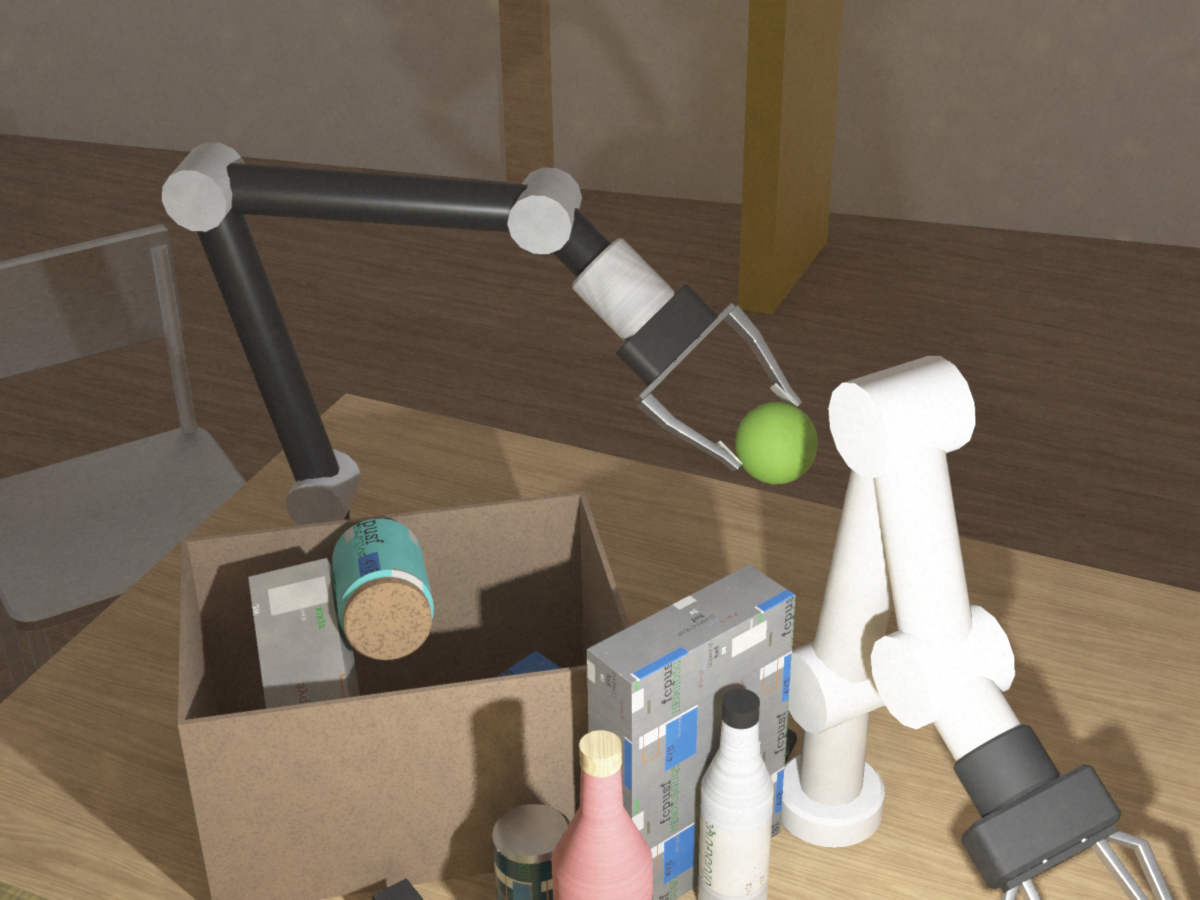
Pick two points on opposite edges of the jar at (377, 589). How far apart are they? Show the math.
Real span ~ 8.1 cm
Opposite edges: (336, 596), (428, 582)
Apparent span = sqrt((428 - 336)**2 + (596 - 582)**2) = 93 px
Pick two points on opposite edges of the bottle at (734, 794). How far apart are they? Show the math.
Real span ~ 5.8 cm
Opposite edges: (701, 793), (772, 796)
Apparent span = sqrt((772 - 701)**2 + (796 - 793)**2) = 71 px
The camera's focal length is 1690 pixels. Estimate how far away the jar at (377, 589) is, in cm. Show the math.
Distance from the camera = focal length * real span / apparent span = 1690 * 8.1 / 93 = 147.2 cm
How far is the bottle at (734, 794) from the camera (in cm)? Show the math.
Distance from the camera = focal length * real span / apparent span = 1690 * 5.8 / 71 = 138.1 cm
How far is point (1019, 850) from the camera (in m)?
1.233
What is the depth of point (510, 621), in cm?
168.4
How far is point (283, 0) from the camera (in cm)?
490.4
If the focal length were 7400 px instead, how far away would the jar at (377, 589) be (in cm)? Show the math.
Distance from the camera = focal length * real span / apparent span = 7400 * 8.1 / 93 = 644.5 cm
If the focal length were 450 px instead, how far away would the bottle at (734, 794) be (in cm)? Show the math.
Distance from the camera = focal length * real span / apparent span = 450 * 5.8 / 71 = 36.8 cm
